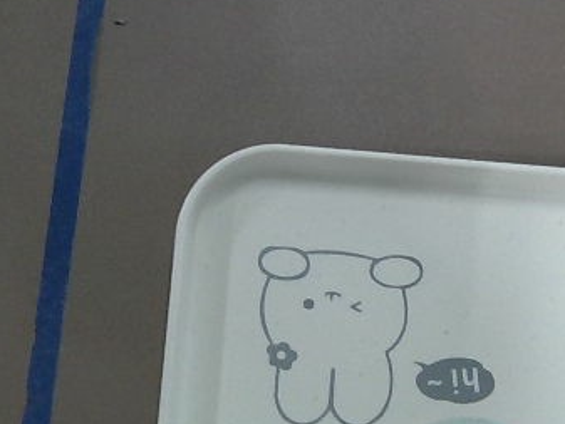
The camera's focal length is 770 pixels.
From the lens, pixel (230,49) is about 11.5 inches away.
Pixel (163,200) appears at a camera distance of 11.2 inches.
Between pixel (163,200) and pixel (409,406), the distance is 4.6 inches.
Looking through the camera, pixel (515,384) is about 11.0 inches away.
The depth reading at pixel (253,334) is 10.9 inches.
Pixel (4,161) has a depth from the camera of 11.2 inches.
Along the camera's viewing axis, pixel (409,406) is 10.9 inches out.
